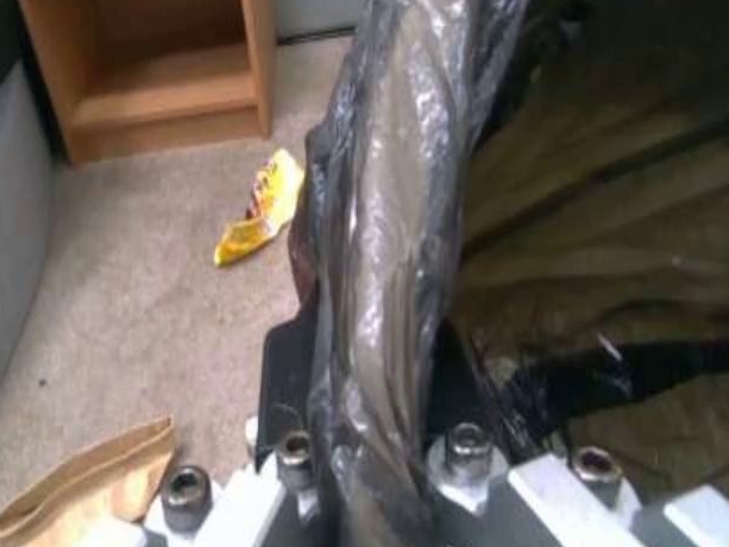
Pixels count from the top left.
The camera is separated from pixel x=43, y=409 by 71cm.
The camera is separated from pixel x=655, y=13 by 18cm.
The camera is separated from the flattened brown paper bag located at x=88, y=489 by 62cm.
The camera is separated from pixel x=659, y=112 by 20cm.
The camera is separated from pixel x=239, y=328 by 79cm.
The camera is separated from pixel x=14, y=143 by 81cm.
